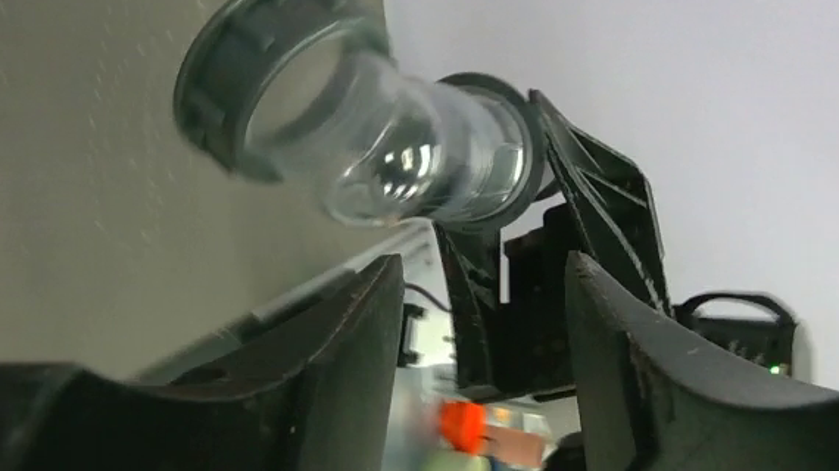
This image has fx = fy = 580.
In this picture, the dark grey fitting at pixel 292,91 is left of the gripper or right? -> Left
Still short of the translucent tube at pixel 387,146 after the jaws advance 20 mm straight ahead? True or false? -> True
left or right of the gripper, the translucent tube at pixel 387,146? -> Left
How far is the dark grey fitting at pixel 292,91 in front of your fingers, counting only the gripper's forward direction? A rough figure will do. -> 39 mm
